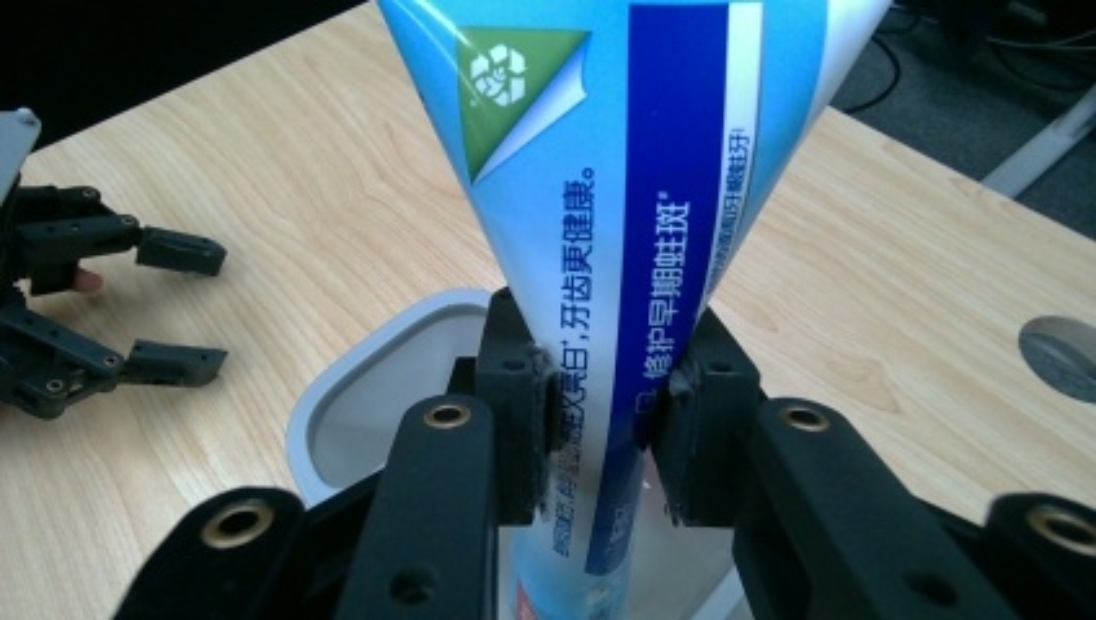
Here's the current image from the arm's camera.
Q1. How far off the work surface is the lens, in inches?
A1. 10.0 inches

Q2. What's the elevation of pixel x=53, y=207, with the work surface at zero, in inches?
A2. 2.5 inches

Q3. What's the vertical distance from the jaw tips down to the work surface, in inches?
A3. 6.1 inches

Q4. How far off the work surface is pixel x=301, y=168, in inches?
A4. 0.0 inches

